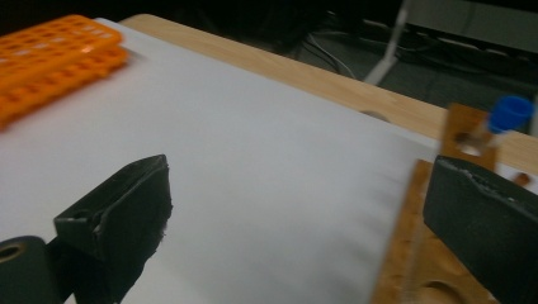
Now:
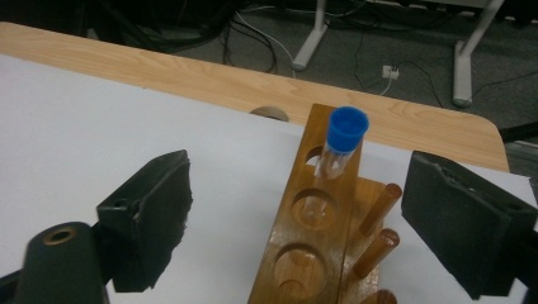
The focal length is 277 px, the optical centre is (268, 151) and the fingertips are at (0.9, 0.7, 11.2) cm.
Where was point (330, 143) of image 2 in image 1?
[494, 122]
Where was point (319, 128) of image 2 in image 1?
[459, 120]
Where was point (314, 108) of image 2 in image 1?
[452, 106]
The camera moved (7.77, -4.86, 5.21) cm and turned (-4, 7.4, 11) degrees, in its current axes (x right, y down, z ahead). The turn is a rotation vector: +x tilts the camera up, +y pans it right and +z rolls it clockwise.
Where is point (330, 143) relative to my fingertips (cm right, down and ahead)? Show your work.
Same point in image 1: (494, 122)
Lens distortion: small
Corrected for the turn = (494, 122) rotated by (4, -7.4, -11) degrees = (432, 69)
Parallax in x = 432 - 330 = 102 px
Pixels from centre = 432 - 268 = 164 px
Depth = (focal length * move right - pixels from centre * move ahead) / parallax = (277 * 7.77 - 164 * 5.21) / 102 = (2152.29 - 854.44) / 102 = 1297.85 / 102 = 12.7 cm
Right of the camera = (x - centre x) * depth / focal length = (330 - 268) * 12.7 / 277 = 2.8 cm
Down from the camera = (y - centre y) * depth / focal length = (143 - 151) * 12.7 / 277 = -0.4 cm
Offset = (right, down, depth) - fingertips = (2.8, -0.4, 12.7) - (0.9, 0.7, 11.2) = (1.9, -1.1, 1.5) cm
Would closing now pinch that exact spot? no
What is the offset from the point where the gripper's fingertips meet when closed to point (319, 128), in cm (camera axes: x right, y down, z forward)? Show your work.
Same point in image 1: (459, 120)
Lens distortion: small
Corrected for the turn = (459, 120) rotated by (4, -7.4, -11) degrees = (402, 73)
Parallax in x = 402 - 319 = 83 px
Pixels from centre = 402 - 268 = 134 px
Depth = (focal length * move right - pixels from centre * move ahead) / parallax = (277 * 7.77 - 134 * 5.21) / 83 = (2152.29 - 698.14) / 83 = 1454.15 / 83 = 17.5 cm
Right of the camera = (x - centre x) * depth / focal length = (319 - 268) * 17.5 / 277 = 3.2 cm
Down from the camera = (y - centre y) * depth / focal length = (128 - 151) * 17.5 / 277 = -1.5 cm
Offset = (right, down, depth) - fingertips = (3.2, -1.5, 17.5) - (0.9, 0.7, 11.2) = (2.3, -2.2, 6.3) cm
Would closing now pinch that exact spot? no
